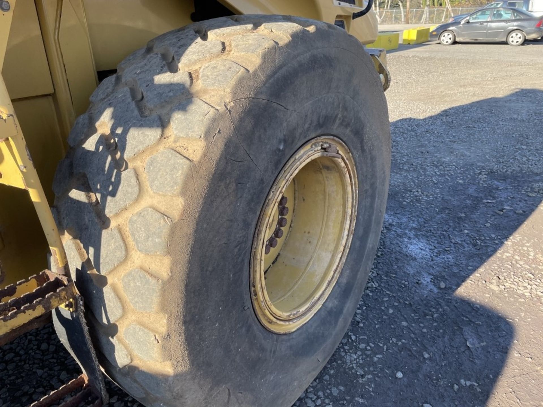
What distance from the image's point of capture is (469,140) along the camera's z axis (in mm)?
5156

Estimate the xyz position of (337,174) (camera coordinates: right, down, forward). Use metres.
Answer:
(0.28, -0.12, 1.88)

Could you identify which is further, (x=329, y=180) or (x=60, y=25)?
(x=329, y=180)

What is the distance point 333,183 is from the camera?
1.92 meters

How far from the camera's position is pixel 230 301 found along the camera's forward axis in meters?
1.32

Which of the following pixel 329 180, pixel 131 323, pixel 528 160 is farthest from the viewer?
pixel 528 160

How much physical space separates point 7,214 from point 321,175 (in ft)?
3.87

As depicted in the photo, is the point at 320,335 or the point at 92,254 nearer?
the point at 92,254

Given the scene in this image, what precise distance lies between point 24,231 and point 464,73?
990 centimetres

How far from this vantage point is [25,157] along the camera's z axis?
1.03m

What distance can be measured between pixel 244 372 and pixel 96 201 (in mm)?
737

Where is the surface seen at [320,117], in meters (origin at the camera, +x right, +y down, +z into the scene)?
(0.17, -0.30, 1.55)

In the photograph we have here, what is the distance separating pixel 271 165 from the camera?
4.41ft

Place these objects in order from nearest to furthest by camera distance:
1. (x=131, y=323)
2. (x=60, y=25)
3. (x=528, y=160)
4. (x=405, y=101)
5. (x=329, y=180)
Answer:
(x=131, y=323)
(x=60, y=25)
(x=329, y=180)
(x=528, y=160)
(x=405, y=101)

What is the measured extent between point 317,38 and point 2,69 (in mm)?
988

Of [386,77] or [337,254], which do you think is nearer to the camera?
[337,254]

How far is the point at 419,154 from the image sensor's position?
4.78 m

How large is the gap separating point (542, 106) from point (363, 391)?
6.01 m

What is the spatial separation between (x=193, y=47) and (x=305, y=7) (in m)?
1.16

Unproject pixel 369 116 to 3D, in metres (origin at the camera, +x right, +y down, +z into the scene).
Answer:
(0.43, -0.38, 1.92)

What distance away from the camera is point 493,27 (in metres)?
14.7

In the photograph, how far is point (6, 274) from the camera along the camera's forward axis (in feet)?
4.71

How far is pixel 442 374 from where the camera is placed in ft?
6.90
